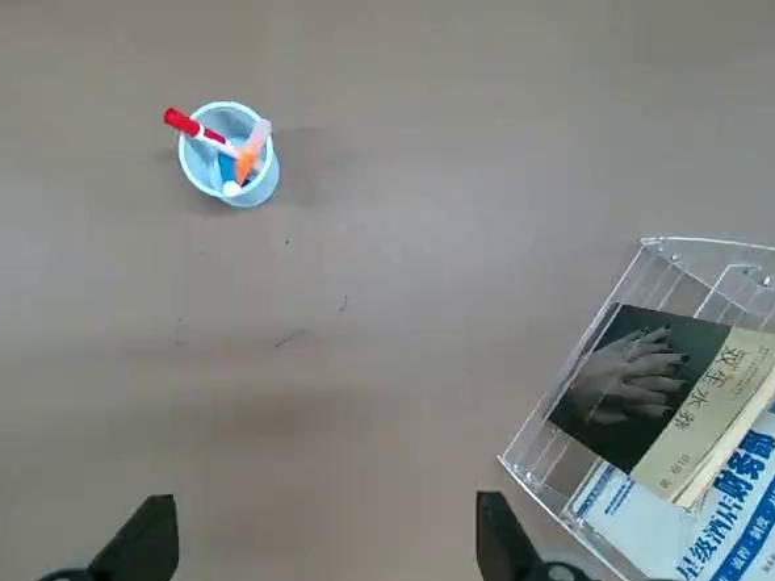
Along the tool's pointing axis, how far past the tip is the book located at x=667, y=388? In centimeters, please. No need to be exact. About 32 cm.
Would lining up on the book located at x=667, y=388 mean heading right? True or false? True.
